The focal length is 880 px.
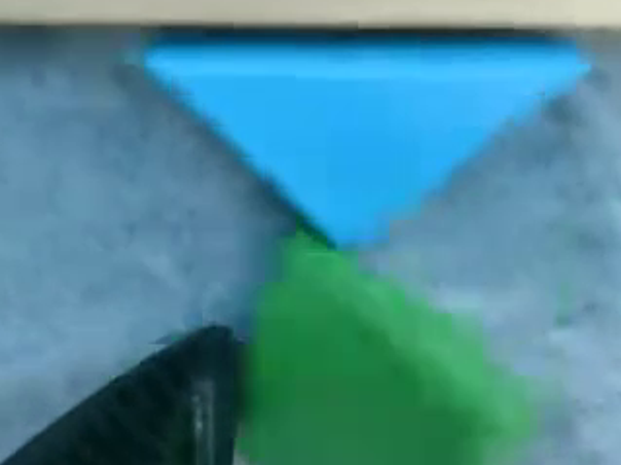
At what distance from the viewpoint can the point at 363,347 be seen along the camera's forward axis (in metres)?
0.101

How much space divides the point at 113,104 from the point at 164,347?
35 millimetres

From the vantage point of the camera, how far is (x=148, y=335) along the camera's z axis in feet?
0.375

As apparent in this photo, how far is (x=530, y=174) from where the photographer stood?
0.108 meters

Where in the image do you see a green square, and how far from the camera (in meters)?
(382,432), 0.100 meters

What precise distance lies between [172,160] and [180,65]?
0.015 meters

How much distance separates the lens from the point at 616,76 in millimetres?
102

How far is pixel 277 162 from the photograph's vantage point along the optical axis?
9.7cm

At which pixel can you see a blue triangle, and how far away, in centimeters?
[359, 131], 9.6 centimeters

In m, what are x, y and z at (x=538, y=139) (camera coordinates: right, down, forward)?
(0.027, -0.011, 0.106)

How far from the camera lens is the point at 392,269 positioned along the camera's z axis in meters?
0.114

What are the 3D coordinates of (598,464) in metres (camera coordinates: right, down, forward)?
(0.044, 0.035, 0.138)

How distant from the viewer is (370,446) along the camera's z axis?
10.2cm

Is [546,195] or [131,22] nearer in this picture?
[131,22]

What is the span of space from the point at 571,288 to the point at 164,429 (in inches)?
2.21

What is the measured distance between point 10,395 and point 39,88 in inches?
1.76

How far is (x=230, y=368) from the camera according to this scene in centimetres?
11.4

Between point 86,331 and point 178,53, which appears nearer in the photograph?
point 178,53
